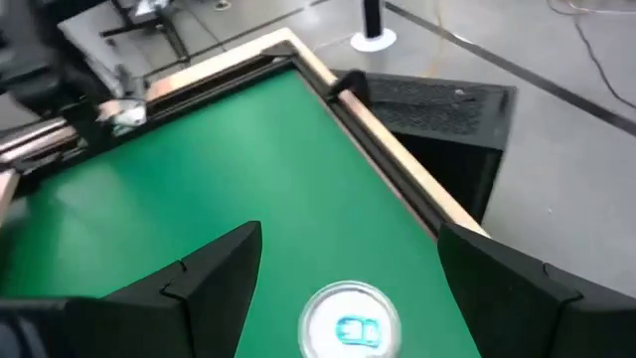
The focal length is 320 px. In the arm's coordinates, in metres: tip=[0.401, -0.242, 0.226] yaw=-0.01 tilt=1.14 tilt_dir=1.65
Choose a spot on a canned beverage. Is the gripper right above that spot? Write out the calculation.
Canned beverage: at (350, 318)
Where the gripper would land: (373, 327)
Offset right in the picture ≈ -0.012 m
Offset up in the picture ≈ 0.005 m
Picture right, in the arm's axes = (cos(yaw), sin(yaw)) = (cos(-0.01), sin(-0.01)) = (1.000, -0.010)
Picture up, in the arm's axes = (-sin(yaw), cos(yaw)) = (0.010, 1.000)
Move = offset right × picture right + offset up × picture up = -0.012 × (1.000, -0.010) + 0.005 × (0.010, 1.000) = (-0.012, 0.005) m
Goal = tip + move = (0.401, -0.242) + (-0.012, 0.005) = (0.389, -0.237) m
Distance to move = √((-0.012)² + 0.005²) = 0.013 m
Lined up (within 0.02 m)? 0.013 < 0.02, so yes
